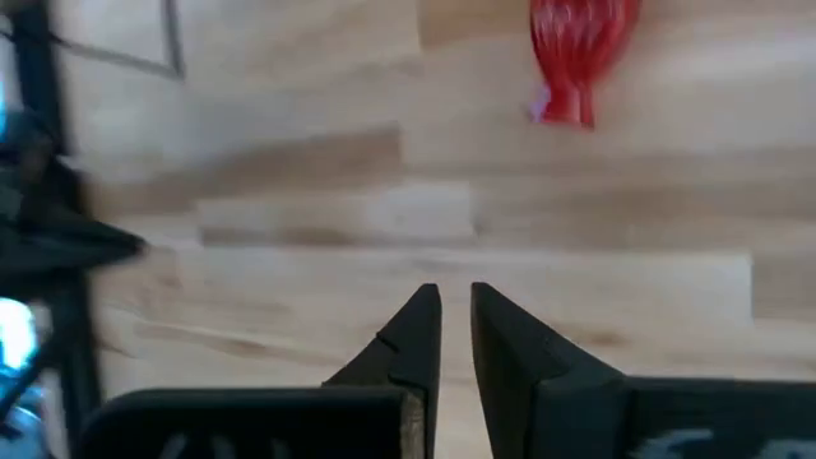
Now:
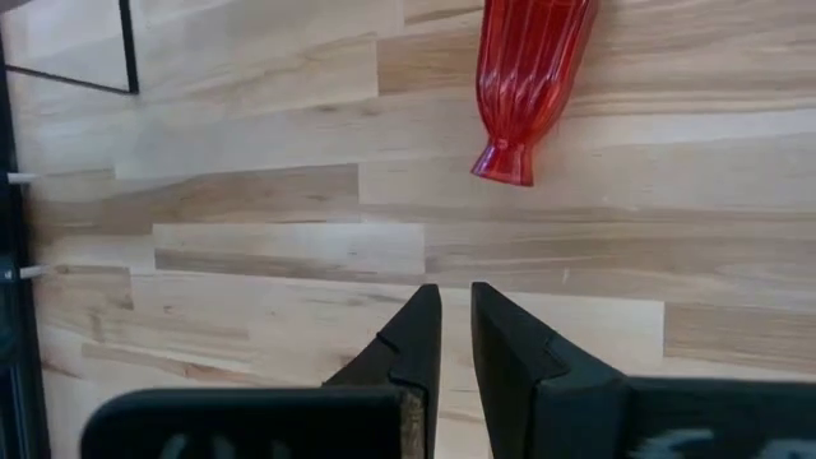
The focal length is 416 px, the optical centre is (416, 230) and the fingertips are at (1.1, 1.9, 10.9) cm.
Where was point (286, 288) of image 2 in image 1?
[328, 259]
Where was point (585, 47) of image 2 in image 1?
out of view
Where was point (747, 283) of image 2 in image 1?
out of view
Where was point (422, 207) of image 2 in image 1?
[471, 163]
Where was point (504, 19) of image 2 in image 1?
out of view
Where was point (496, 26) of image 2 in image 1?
out of view
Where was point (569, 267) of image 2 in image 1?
[636, 220]
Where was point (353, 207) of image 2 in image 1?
[395, 169]
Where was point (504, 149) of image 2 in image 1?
[562, 93]
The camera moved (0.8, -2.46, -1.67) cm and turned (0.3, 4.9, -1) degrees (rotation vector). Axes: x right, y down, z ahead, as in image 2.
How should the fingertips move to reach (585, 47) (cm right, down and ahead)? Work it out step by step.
In image 1: out of view, so can't triangulate
Depth by eye: about 23.0 cm
Right of the camera: about 9.5 cm
Down from the camera: about -10.2 cm
From the fingertips = (right, down, depth) - fingertips = (9.5, -10.2, 23.0) - (1.1, 1.9, 10.9) = (8.4, -12.1, 12.1) cm
Would the fingertips close on that exact spot? no
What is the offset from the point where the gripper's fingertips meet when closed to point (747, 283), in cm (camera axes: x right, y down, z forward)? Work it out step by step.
In image 1: out of view, so can't triangulate
Depth by eye: about 21.4 cm
Right of the camera: about 17.3 cm
Down from the camera: about 2.8 cm
From the fingertips = (right, down, depth) - fingertips = (17.3, 2.8, 21.4) - (1.1, 1.9, 10.9) = (16.2, 0.9, 10.5) cm
Would the fingertips close on that exact spot? no
